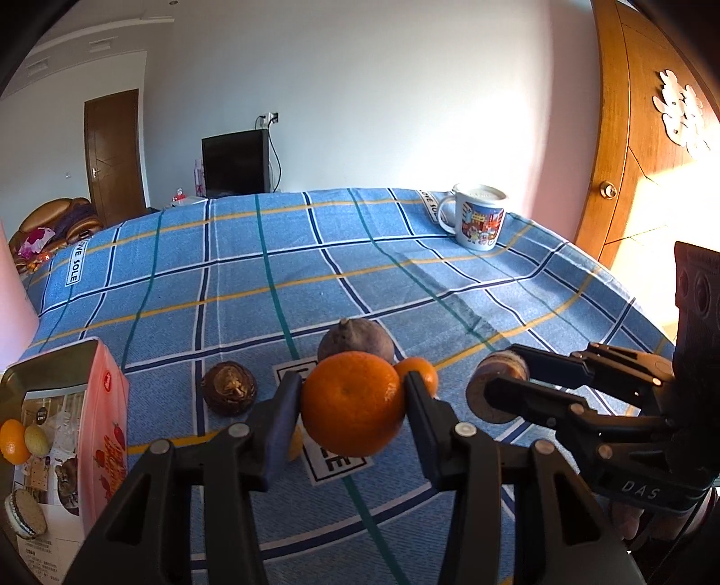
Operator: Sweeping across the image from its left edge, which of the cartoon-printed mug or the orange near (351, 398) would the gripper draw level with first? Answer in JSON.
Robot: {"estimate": "the orange"}
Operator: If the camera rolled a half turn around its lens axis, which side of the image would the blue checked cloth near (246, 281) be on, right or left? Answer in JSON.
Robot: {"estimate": "right"}
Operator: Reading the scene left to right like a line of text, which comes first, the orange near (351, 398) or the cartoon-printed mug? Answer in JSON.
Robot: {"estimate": "the orange"}
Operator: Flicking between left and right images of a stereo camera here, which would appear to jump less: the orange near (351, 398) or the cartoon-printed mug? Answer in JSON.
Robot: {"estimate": "the cartoon-printed mug"}
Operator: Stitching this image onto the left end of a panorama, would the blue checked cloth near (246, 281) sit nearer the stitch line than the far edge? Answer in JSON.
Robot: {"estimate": "no"}
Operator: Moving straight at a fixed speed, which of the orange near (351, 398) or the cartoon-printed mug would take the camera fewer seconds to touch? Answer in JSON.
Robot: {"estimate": "the orange"}
